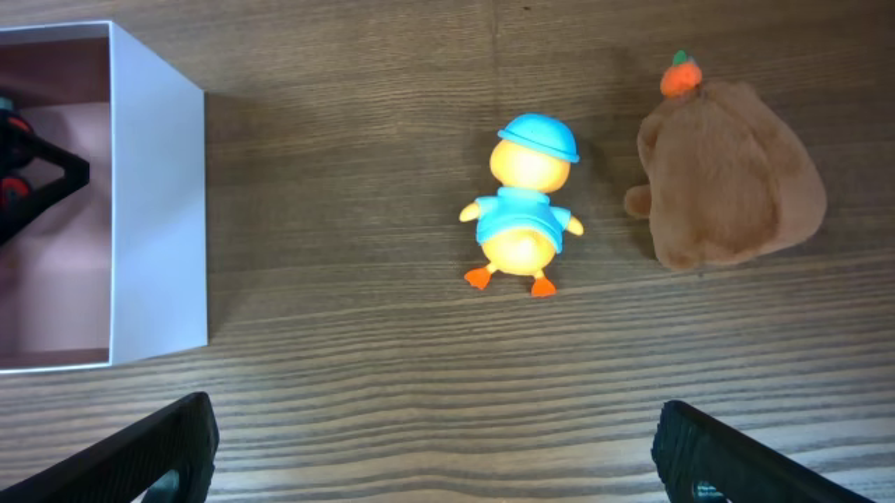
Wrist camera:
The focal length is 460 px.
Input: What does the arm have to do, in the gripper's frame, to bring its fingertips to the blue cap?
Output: 55 millimeters right, 22 millimeters up, 212 millimeters forward
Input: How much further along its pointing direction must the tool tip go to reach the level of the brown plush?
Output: 160 millimeters
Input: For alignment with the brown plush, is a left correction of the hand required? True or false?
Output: false
